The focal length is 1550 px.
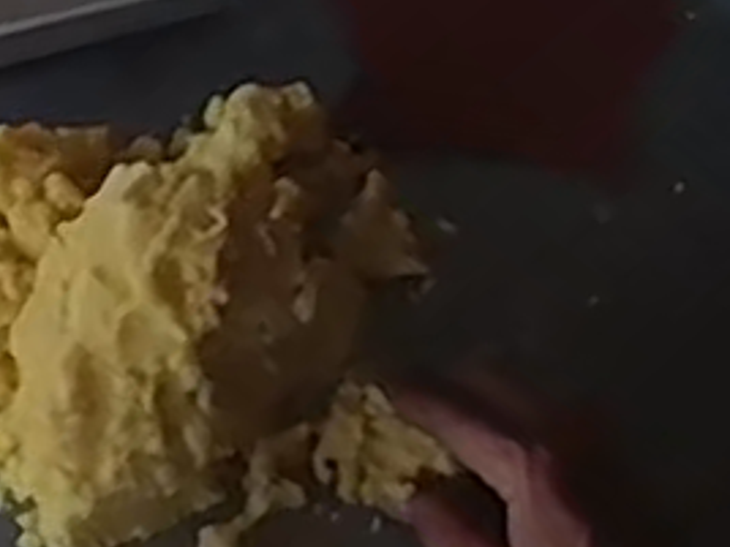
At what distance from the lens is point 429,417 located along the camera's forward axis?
0.59 metres

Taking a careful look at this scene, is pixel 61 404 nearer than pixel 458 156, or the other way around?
pixel 61 404

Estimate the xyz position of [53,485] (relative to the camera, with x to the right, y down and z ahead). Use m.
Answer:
(-0.116, 0.079, 0.583)

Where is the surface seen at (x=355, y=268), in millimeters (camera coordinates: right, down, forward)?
(-4, -2, 662)

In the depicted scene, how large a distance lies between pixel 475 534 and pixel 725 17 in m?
0.35

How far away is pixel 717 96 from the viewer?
0.75 meters

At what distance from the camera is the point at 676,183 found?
28.40 inches

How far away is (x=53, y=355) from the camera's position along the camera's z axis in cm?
56.3

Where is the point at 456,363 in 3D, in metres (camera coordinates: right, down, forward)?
(0.036, 0.036, 0.630)

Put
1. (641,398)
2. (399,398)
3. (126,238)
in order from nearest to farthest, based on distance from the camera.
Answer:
(126,238) → (399,398) → (641,398)

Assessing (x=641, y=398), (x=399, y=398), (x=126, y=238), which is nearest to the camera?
(x=126, y=238)

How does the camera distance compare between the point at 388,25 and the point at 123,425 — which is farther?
the point at 388,25

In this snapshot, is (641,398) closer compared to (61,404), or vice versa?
(61,404)

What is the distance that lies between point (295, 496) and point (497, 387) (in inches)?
3.51

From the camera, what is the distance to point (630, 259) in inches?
27.53

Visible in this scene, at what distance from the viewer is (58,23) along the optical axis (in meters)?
0.73

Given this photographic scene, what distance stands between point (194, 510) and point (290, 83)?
0.20m

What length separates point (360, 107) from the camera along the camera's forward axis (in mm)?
721

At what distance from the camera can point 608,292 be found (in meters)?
0.70

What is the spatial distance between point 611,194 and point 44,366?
0.28 meters

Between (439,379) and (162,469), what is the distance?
0.11 meters

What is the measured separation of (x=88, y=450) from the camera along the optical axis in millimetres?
573
